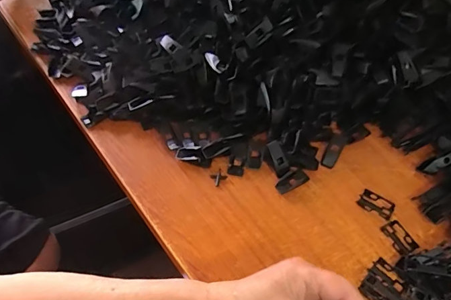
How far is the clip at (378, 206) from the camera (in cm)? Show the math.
Endpoints: (359, 195), (393, 213)
Actual size ≈ 4.3 cm
Size in pixels = √((393 - 359)² + (213 - 195)²) = 38 px
Focal length ≈ 390 px
Depth = focal length · actual size / size in pixels = 390 · 4.3 / 38 = 44.1 cm
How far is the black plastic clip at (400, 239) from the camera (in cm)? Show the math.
Endpoints: (386, 222), (411, 253)
Actual size ≈ 4.2 cm
Size in pixels = √((411 - 386)² + (253 - 222)²) = 40 px
Depth = focal length · actual size / size in pixels = 390 · 4.2 / 40 = 41.0 cm
